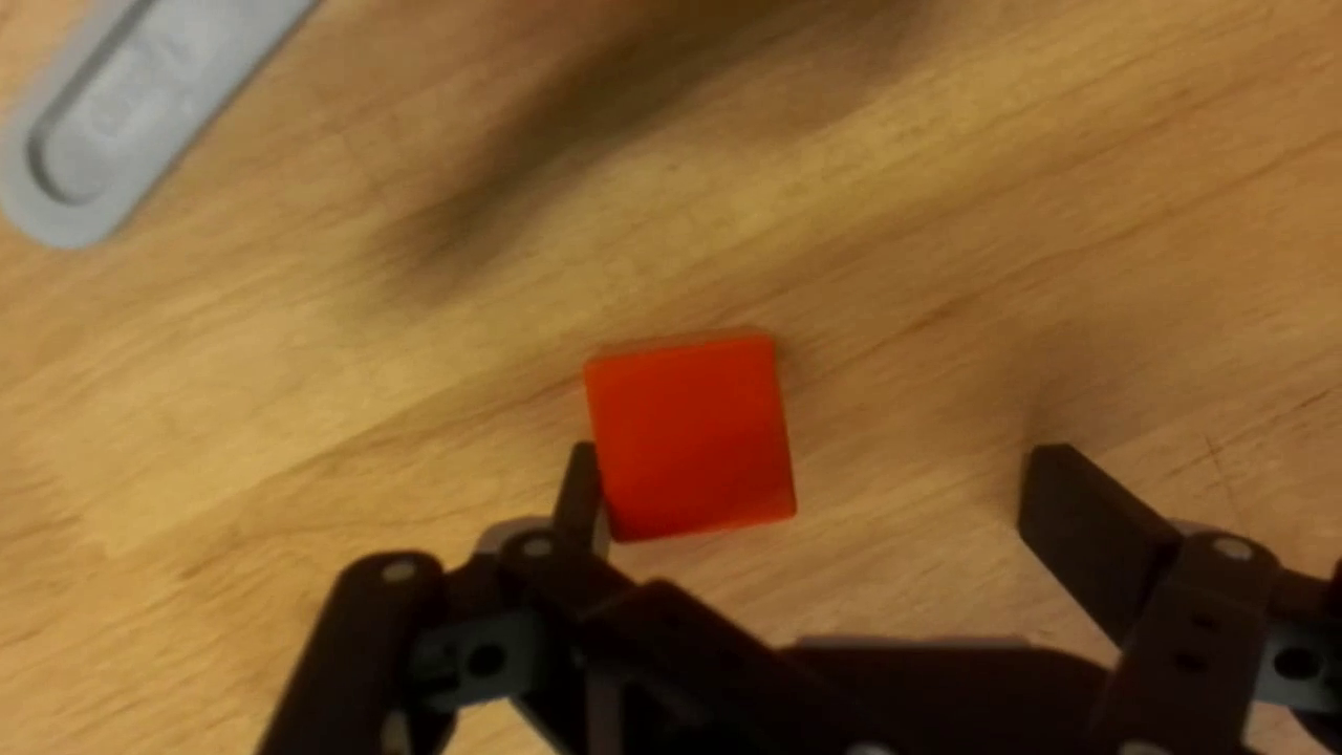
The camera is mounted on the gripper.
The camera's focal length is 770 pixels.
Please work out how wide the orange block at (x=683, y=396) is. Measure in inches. approx. 1.3in
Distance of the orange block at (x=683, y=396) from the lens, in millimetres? approx. 129mm
